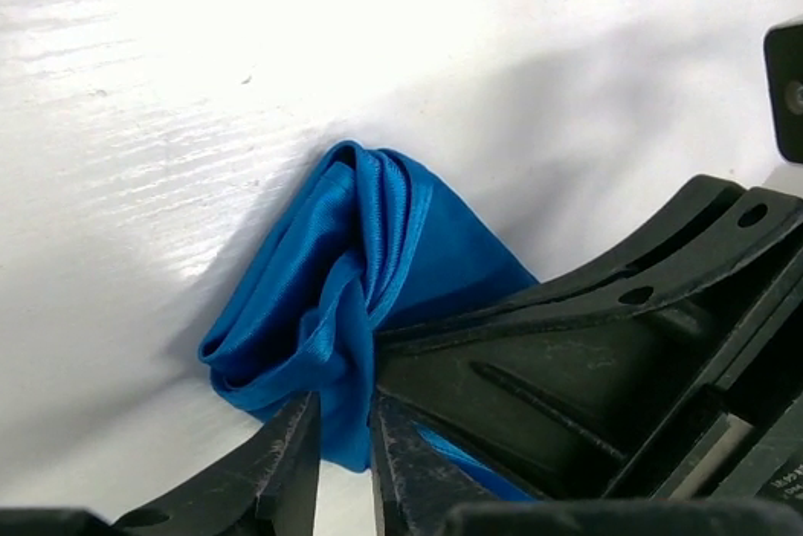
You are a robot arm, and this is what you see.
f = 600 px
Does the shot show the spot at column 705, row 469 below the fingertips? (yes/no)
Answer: Yes.
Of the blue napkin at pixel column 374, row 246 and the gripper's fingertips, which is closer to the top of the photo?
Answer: The blue napkin at pixel column 374, row 246.
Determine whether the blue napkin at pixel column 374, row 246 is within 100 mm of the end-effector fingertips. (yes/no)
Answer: Yes.
